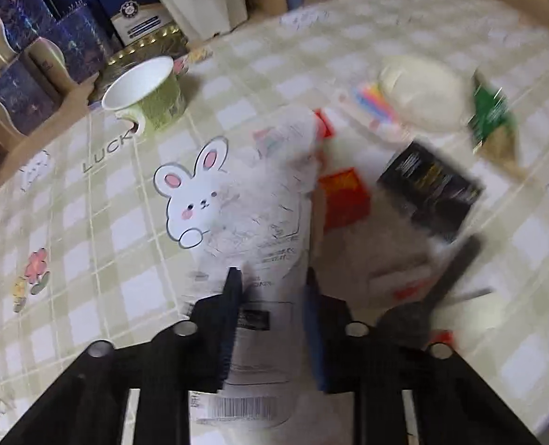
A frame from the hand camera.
Query: Can you tell how far the green checked desk at (83, 225) is from the camera?
[1] 235 millimetres
[2] 350 millimetres
Result: [1] 235 millimetres
Query: Can you tell how far the spot at (225, 3) is from the camera?
[1] 370 millimetres
[2] 583 millimetres
[3] 235 millimetres
Result: [1] 370 millimetres
Query: Can you tell how far the spot at (229, 129) is from the camera?
[1] 251 millimetres
[2] 154 millimetres
[3] 58 millimetres
[4] 94 millimetres
Result: [1] 251 millimetres
Query: Can you tell how far the spot at (107, 389) is from the camera?
[1] 38 millimetres
[2] 54 millimetres
Result: [2] 54 millimetres
Query: Can you tell how far the spot at (385, 38) is from the camera?
[1] 521 millimetres
[2] 286 millimetres
Result: [2] 286 millimetres
